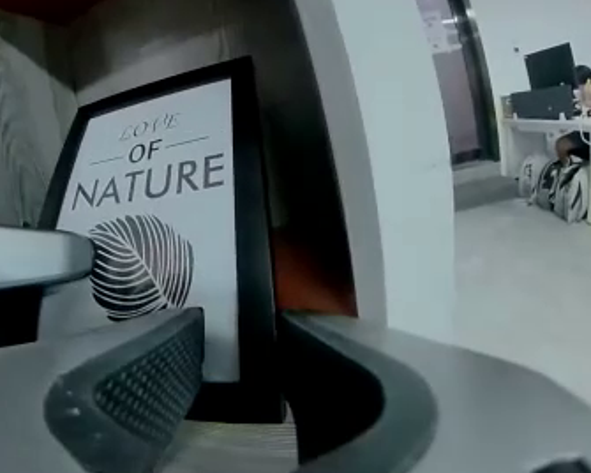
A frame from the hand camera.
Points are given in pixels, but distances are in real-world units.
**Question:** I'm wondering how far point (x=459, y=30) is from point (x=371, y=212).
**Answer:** 329.5 cm

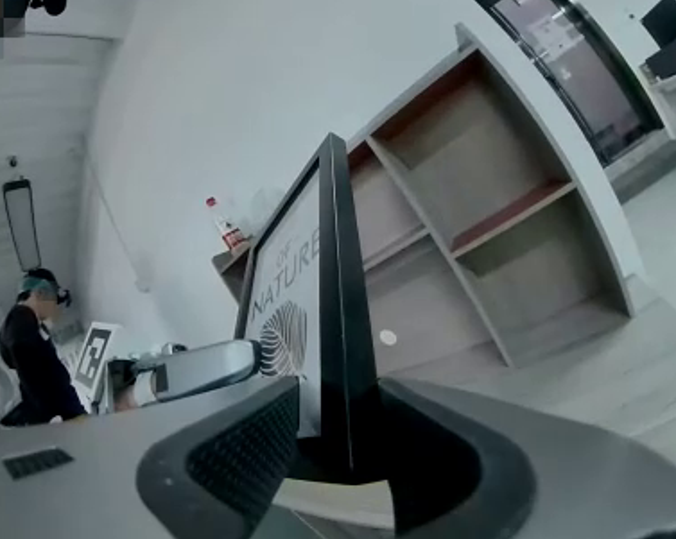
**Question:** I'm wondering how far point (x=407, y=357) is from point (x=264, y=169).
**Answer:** 70.3 cm

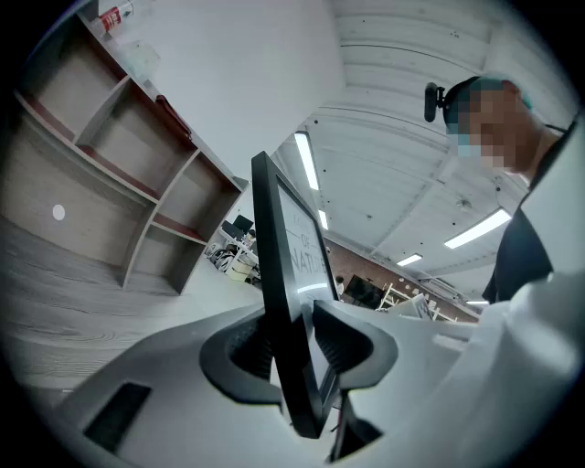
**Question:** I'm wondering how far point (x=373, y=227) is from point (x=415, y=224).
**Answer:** 114.5 cm

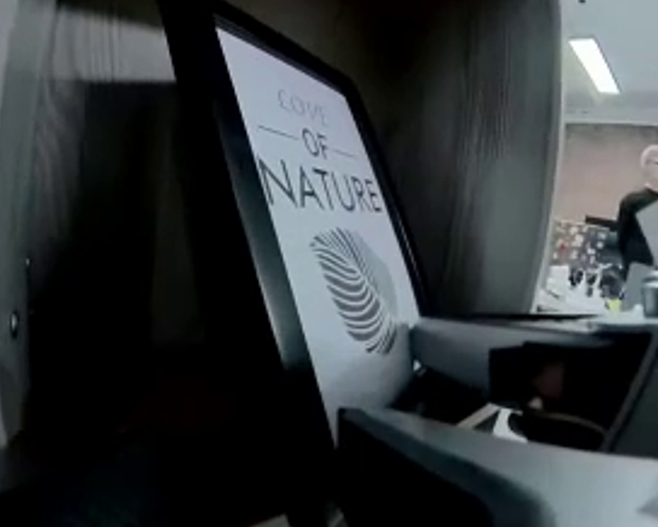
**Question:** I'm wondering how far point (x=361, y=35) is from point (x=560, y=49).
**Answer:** 13.9 cm

